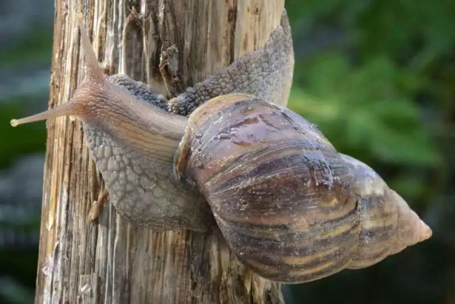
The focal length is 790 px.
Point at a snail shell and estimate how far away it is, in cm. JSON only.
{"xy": [290, 192], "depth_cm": 23.7}
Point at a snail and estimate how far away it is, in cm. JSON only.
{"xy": [238, 168], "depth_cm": 24.1}
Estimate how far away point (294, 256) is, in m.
0.240
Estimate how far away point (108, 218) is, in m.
0.265
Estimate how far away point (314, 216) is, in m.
0.239
